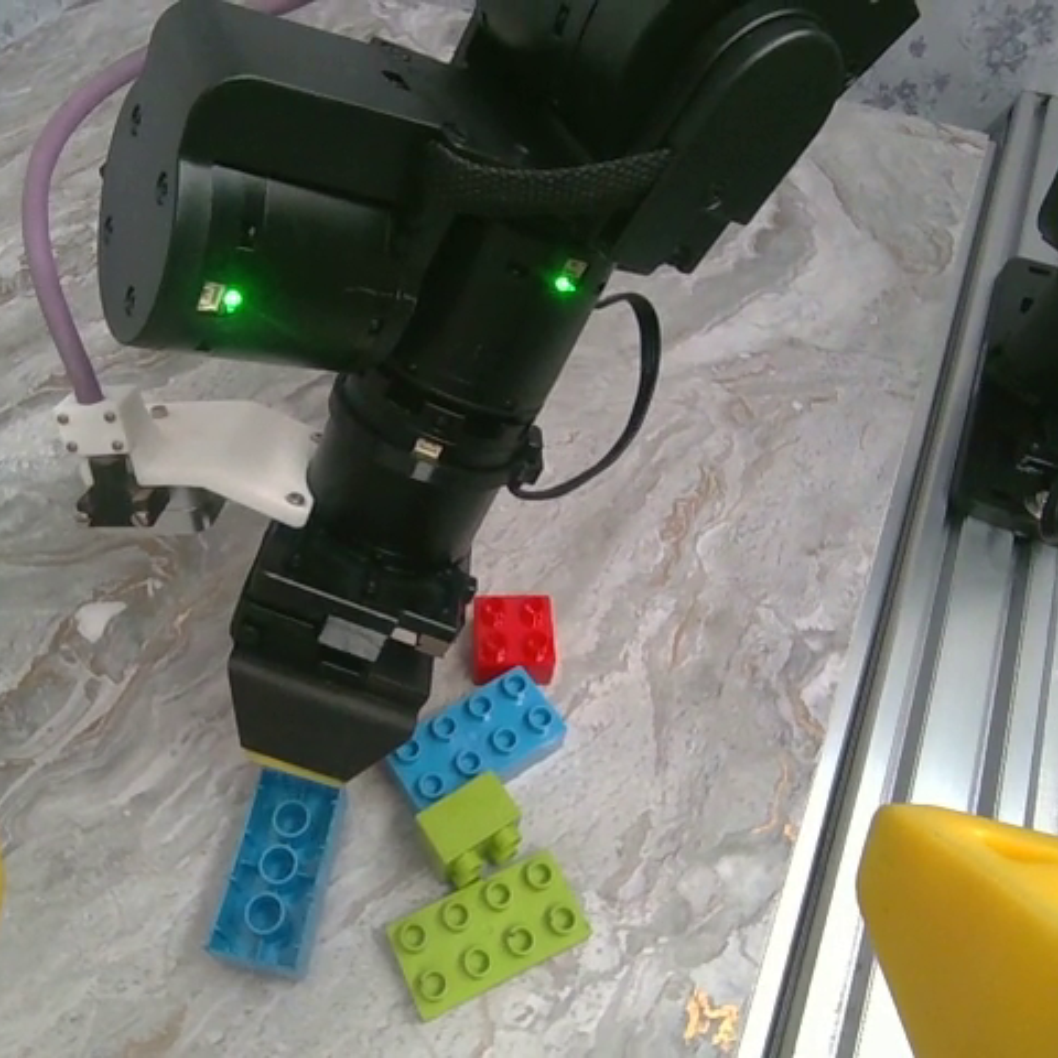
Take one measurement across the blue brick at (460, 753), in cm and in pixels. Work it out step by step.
True span ≈ 6.4 cm
Edge pixels: (401, 788), (550, 701)
Span in pixels = √((550 − 401)² + (788 − 701)²) = 173 px
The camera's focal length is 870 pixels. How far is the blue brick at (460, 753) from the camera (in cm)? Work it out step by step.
Distance = focal length × true span ÷ span in pixels = 870 × 6.4 ÷ 173 = 32.2 cm
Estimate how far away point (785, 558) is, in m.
0.389
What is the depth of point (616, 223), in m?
0.186
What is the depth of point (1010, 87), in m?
0.619
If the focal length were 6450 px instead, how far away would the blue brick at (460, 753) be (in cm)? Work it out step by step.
Distance = focal length × true span ÷ span in pixels = 6450 × 6.4 ÷ 173 = 238.6 cm
